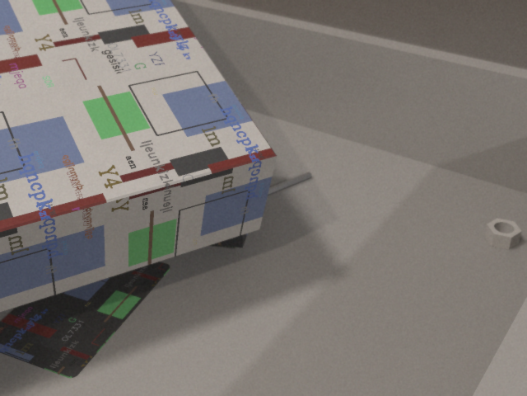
From the viewpoint of this photo, the card @ (76, 321) is 0.34m away.
In this photo, of the nut @ (502, 233) and pixel (397, 144), the more distant one is pixel (397, 144).
The nut @ (502, 233) and pixel (88, 369) are 0.23m apart.
Of pixel (314, 212) and pixel (424, 287), nearest the camera position is pixel (424, 287).
Pixel (88, 369) has a depth from the camera of 0.31m.
